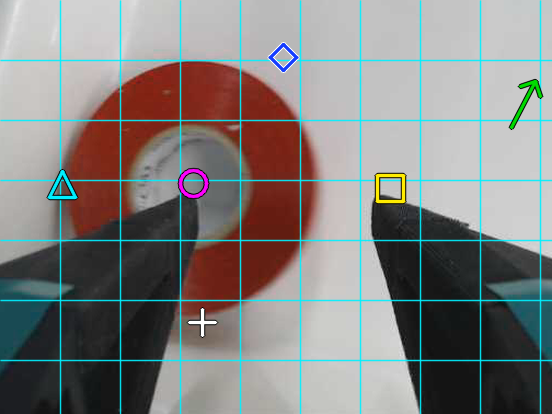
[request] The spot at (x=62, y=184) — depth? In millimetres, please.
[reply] 214
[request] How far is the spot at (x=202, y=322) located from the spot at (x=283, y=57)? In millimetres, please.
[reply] 85
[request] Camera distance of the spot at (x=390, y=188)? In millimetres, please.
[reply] 206
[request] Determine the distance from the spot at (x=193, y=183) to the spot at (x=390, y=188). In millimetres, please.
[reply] 59
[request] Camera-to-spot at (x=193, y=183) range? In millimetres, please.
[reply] 210
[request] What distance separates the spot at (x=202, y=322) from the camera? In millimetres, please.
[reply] 215
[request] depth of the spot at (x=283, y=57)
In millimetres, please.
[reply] 213
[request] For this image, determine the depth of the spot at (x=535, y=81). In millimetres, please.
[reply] 203
